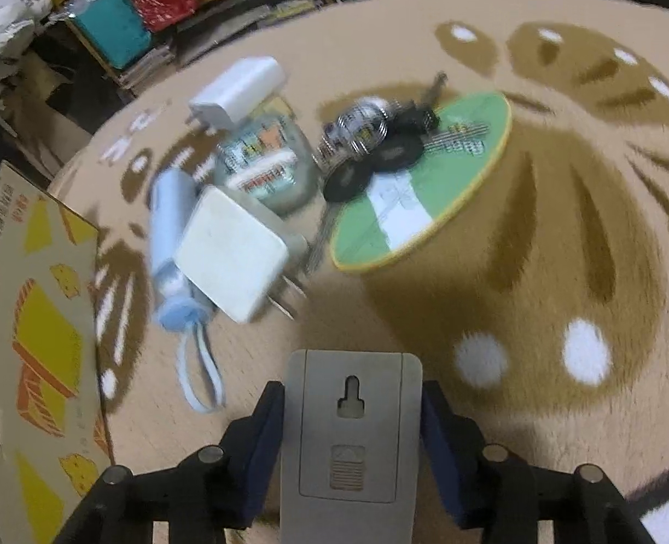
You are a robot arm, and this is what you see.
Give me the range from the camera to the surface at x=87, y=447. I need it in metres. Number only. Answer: 0.137
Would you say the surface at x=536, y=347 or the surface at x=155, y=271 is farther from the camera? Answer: surface at x=155, y=271
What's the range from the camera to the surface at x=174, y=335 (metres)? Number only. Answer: 0.169
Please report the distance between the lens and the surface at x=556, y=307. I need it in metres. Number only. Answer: 0.117
